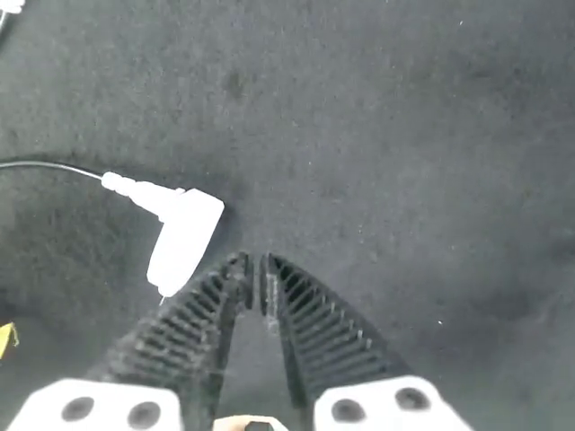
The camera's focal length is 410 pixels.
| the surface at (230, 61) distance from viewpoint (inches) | 8 |
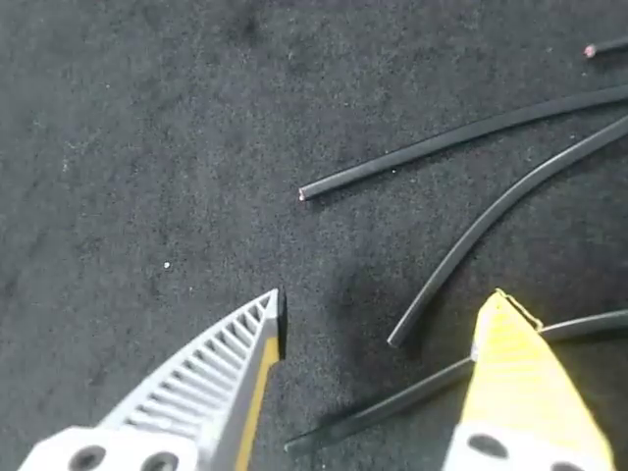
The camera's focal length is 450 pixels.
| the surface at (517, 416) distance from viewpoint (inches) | 3 |
